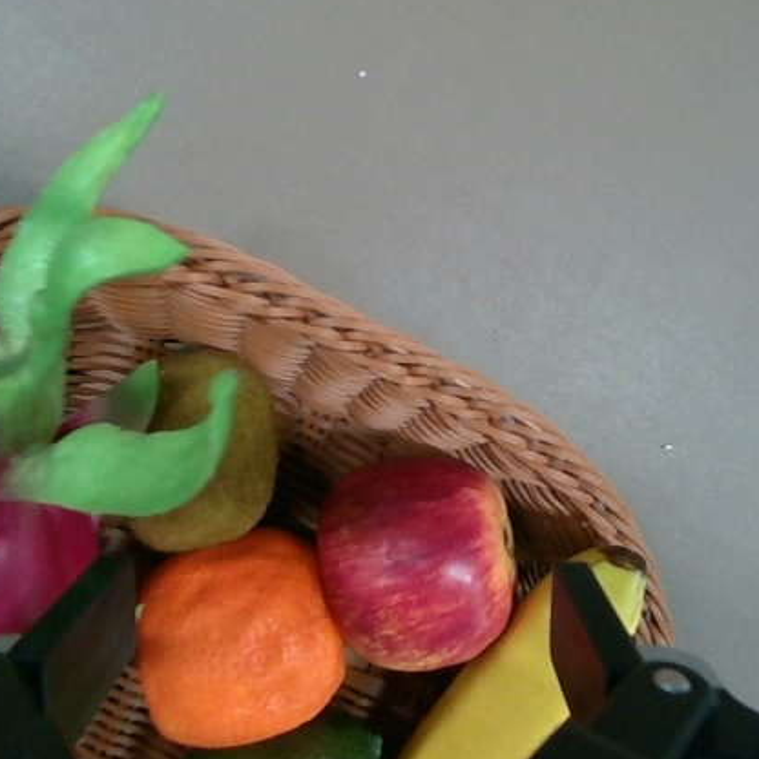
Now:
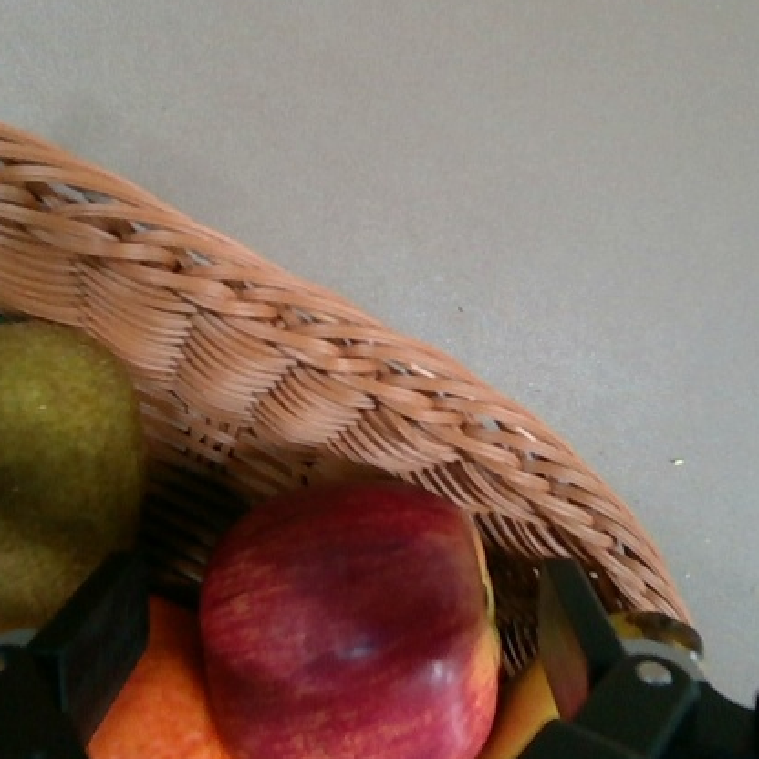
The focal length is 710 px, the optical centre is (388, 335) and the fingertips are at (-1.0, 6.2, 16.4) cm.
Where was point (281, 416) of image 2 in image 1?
[367, 411]
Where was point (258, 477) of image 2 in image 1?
[348, 452]
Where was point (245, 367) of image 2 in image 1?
[344, 379]
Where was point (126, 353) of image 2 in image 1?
[264, 368]
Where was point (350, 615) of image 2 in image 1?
[414, 537]
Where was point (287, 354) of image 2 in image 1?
[373, 373]
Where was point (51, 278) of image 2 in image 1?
[222, 322]
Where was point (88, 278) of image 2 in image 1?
[247, 323]
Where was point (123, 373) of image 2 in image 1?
[263, 382]
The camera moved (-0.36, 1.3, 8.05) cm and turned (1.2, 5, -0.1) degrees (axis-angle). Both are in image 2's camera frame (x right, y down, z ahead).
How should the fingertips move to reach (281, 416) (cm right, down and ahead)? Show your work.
In image 1: (367, 411)
Lens distortion: small
With the camera's turn undone = (367, 411) rotated by (-1.2, -5, 0.1) degrees = (304, 427)
Parallax in x = 304 - 281 = 23 px
Pixels from centre = 304 - 388 = -84 px
Depth = (focal length · move right - pixels from centre · move ahead) / parallax = (710 · (-0.36) - (-84) · 8.05) / 23 = (-255.6 - (-676.2)) / 23 = 420.6 / 23 = 18.3 cm
Right of the camera = (x - centre x) · depth / focal length = (281 - 388) · 18.3 / 710 = -2.8 cm
Down from the camera = (y - centre y) · depth / focal length = (416 - 335) · 18.3 / 710 = 2.1 cm
Offset = (right, down, depth) - fingertips = (-2.8, 2.1, 18.3) - (-1.0, 6.2, 16.4) = (-1.8, -4.1, 1.9) cm
Between the fingers? no
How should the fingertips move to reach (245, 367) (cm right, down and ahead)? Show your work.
In image 1: (344, 379)
Lens distortion: small
With the camera's turn undone = (344, 379) rotated by (-1.2, -5, 0.1) degrees = (281, 394)
Parallax in x = 281 - 245 = 36 px
Pixels from centre = 281 - 388 = -107 px
Depth = (focal length · move right - pixels from centre · move ahead) / parallax = (710 · (-0.36) - (-107) · 8.05) / 36 = (-255.6 - (-861.35)) / 36 = 605.75 / 36 = 16.8 cm
Right of the camera = (x - centre x) · depth / focal length = (245 - 388) · 16.8 / 710 = -3.4 cm
Down from the camera = (y - centre y) · depth / focal length = (367 - 335) · 16.8 / 710 = 0.8 cm
Offset = (right, down, depth) - fingertips = (-3.4, 0.8, 16.8) - (-1.0, 6.2, 16.4) = (-2.4, -5.4, 0.4) cm
Between the fingers? no
